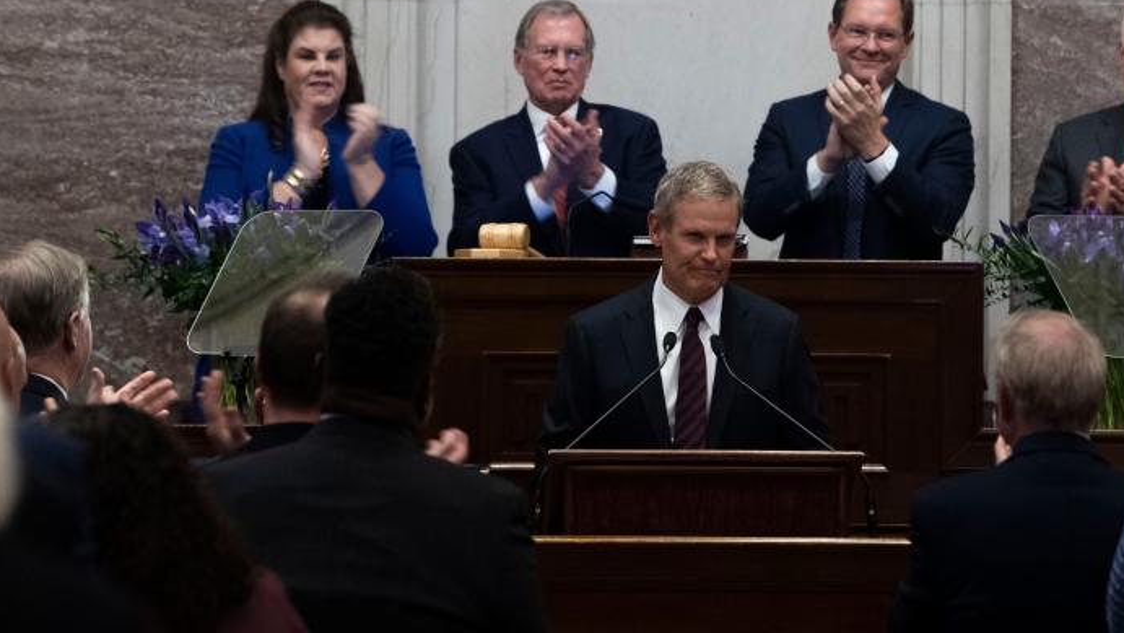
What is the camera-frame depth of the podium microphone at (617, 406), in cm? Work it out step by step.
Edge pixels: (568, 449), (657, 372)
Real size parallel to the image plane ≈ 26.1 cm
Size in pixels = √((657 - 568)² + (449 - 372)²) = 118 px
Focal length ≈ 4990 px
Depth = focal length · real size / size in pixels = 4990 · 26.1 / 118 = 1103.7 cm
